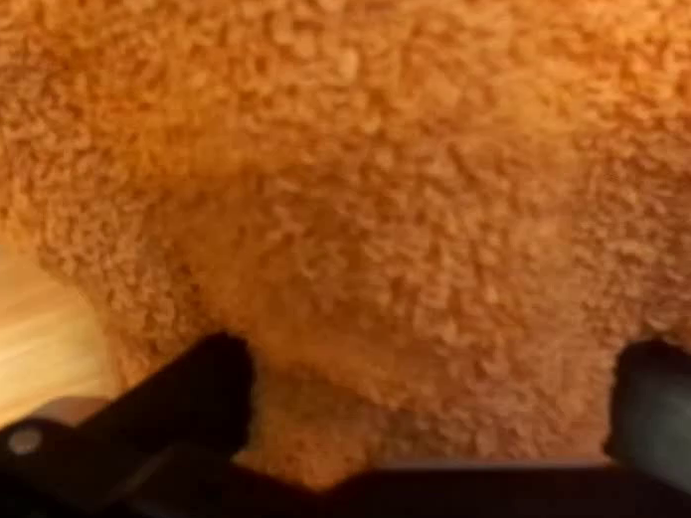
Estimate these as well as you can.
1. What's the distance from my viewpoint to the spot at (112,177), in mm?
124 mm
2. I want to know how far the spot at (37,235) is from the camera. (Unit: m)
0.12 m
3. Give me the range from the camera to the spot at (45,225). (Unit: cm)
12 cm
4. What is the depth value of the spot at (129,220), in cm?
13 cm
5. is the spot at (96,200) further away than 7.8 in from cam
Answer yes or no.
no
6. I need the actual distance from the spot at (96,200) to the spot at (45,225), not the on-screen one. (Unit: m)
0.01 m
